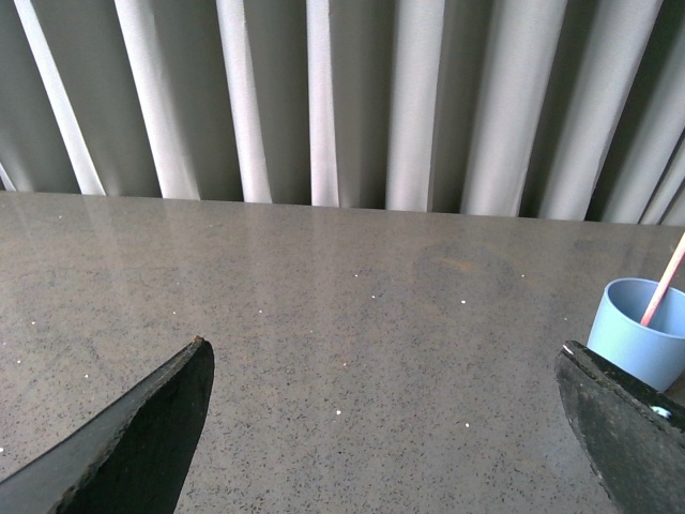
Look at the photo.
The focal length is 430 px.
> The blue cup @ (x=643, y=336): how far in front of the fingers, along the direction the hand points?
Around 17.8cm to go.
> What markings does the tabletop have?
It is covered in small dark and light speckles.
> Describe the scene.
A mostly empty, brownish-grey table stands in front of a pale curtain with deep folds. A light blue cup with a thin pink stick in it sits at the right edge. Two dark gripper fingers reach in from the lower corners.
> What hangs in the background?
A pleated grey curtain
> In the photo, does the blue cup @ (x=643, y=336) appear to the left of the hand? (yes/no)
No.
